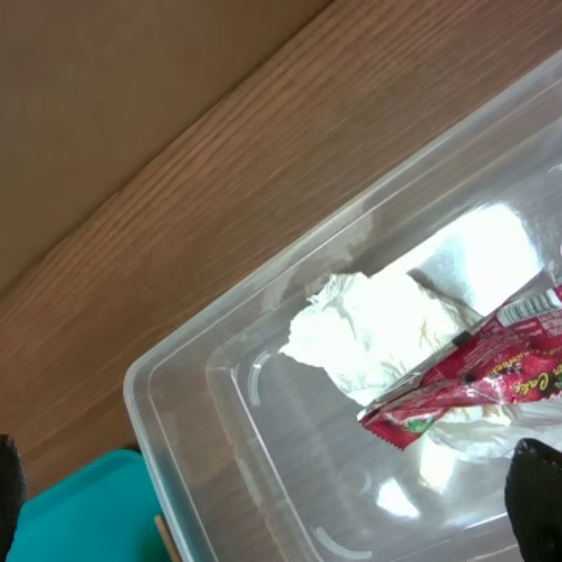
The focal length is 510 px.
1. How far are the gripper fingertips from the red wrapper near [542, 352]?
Estimated at 206 mm.
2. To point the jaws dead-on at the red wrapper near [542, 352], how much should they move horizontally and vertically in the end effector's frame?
It's 137 mm right and 64 mm down in the gripper's frame.
